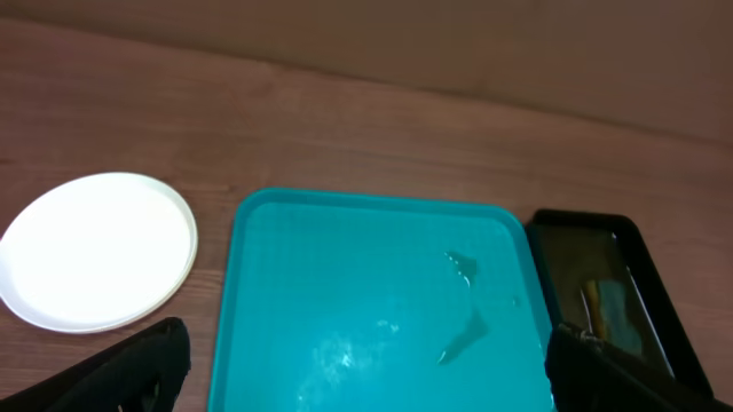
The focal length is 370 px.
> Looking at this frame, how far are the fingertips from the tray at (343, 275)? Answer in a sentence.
Measured at the fingertips, my distance to the tray at (343, 275) is 37.8 cm.
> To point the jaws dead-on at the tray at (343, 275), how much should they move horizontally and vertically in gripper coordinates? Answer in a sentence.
Aligning the claw with the tray at (343, 275) in gripper coordinates takes 3.3 cm to the left and 21.1 cm down.
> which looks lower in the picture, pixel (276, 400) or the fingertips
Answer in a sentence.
In the picture, pixel (276, 400) appears lower than the fingertips.
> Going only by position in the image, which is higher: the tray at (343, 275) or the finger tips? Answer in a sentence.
In the image, the tray at (343, 275) appears higher than the finger tips.
